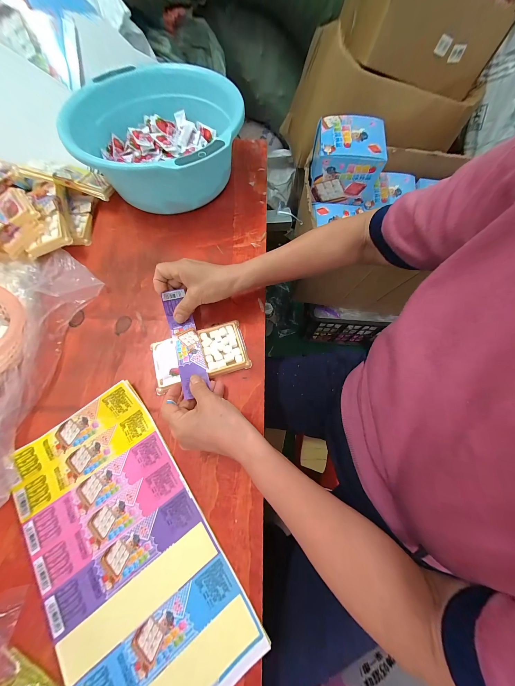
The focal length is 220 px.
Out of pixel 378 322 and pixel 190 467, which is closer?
pixel 190 467

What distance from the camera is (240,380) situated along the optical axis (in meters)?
0.322

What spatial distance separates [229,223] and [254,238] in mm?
61

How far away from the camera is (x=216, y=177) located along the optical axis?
1.274 ft

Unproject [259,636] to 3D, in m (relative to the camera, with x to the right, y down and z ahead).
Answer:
(0.002, 0.301, 0.222)

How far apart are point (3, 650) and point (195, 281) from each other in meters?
0.430

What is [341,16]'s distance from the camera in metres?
0.532

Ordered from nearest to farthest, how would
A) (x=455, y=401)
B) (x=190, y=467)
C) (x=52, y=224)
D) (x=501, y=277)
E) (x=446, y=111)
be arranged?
1. (x=501, y=277)
2. (x=455, y=401)
3. (x=190, y=467)
4. (x=52, y=224)
5. (x=446, y=111)

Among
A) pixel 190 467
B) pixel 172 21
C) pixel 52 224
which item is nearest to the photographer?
pixel 190 467

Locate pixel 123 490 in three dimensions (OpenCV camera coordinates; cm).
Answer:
(-16.6, 18.2, 26.7)

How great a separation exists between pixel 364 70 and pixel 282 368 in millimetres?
838

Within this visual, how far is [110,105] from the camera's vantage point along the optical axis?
420 mm

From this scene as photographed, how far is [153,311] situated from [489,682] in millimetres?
464

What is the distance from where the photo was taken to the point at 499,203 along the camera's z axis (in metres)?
0.170

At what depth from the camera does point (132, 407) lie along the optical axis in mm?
301

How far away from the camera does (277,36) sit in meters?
0.731

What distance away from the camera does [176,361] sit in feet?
1.052

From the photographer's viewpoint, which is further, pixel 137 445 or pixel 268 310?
pixel 268 310

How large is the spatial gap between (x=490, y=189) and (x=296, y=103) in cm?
93.0

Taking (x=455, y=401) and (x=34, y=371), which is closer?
(x=455, y=401)

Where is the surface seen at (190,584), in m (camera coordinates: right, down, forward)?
(-0.073, 0.264, 0.237)

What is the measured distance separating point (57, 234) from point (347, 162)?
2.111 ft

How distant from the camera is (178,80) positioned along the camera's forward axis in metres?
0.420
